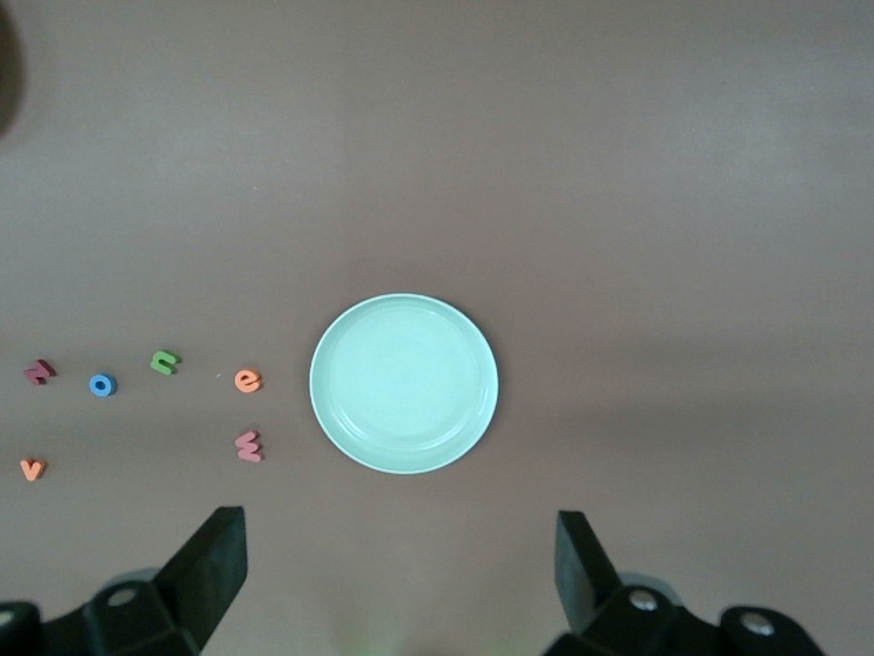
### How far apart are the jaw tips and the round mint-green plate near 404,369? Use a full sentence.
The gap between the jaw tips and the round mint-green plate near 404,369 is about 41.1 centimetres.

